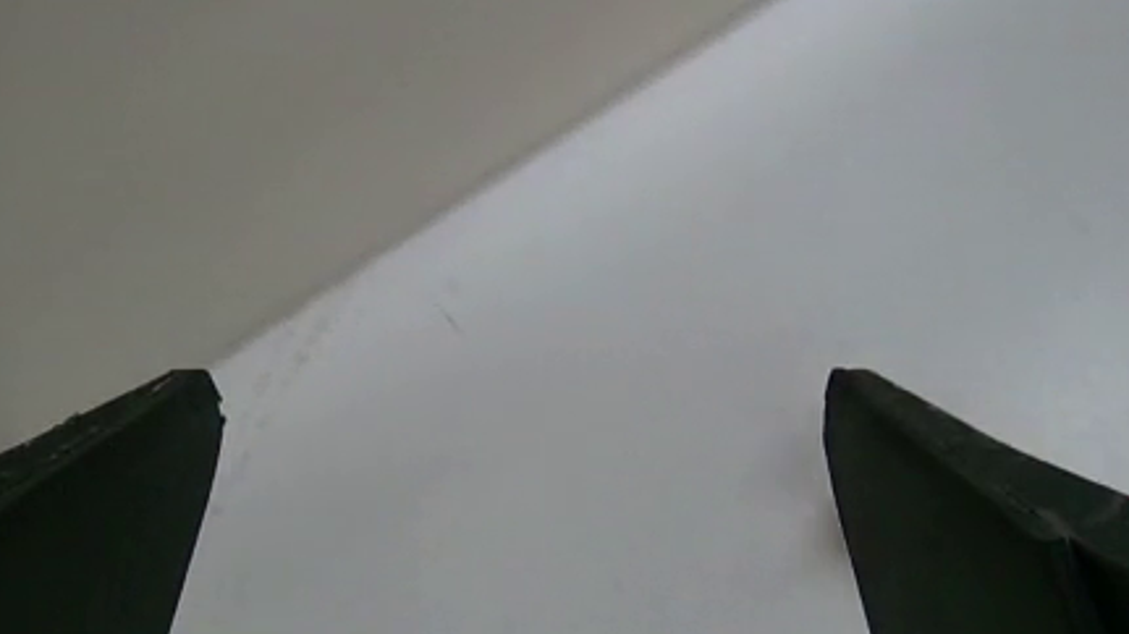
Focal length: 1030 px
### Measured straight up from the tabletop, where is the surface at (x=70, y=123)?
Its height is 20.5 cm.

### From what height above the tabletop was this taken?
The camera is at 50.9 cm.

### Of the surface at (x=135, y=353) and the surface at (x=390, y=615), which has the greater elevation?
The surface at (x=135, y=353) is higher.

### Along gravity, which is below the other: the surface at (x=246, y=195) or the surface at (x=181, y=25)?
The surface at (x=246, y=195) is lower.

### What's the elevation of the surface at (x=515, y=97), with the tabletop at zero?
Its height is 5.4 cm.

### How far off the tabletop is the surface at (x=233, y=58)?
Its height is 18.4 cm.

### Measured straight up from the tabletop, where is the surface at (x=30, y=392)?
It's 6.8 cm up.

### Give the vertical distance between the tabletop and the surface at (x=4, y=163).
It's 20.7 cm up.

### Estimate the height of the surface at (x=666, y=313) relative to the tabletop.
It's 0.0 cm up.

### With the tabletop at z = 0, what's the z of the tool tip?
The drop is 37.4 cm.

